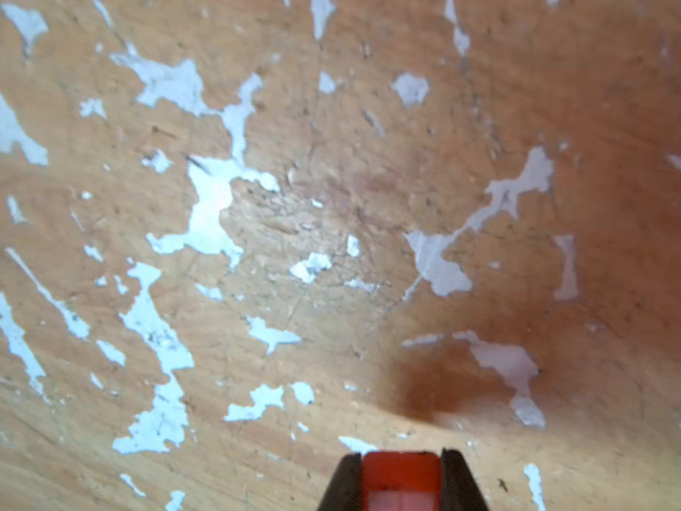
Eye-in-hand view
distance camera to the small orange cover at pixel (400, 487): 9.1 cm
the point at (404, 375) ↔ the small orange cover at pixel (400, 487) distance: 2.4 cm
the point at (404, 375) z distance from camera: 10.6 cm
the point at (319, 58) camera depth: 8.1 cm
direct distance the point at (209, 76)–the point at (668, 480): 13.8 cm
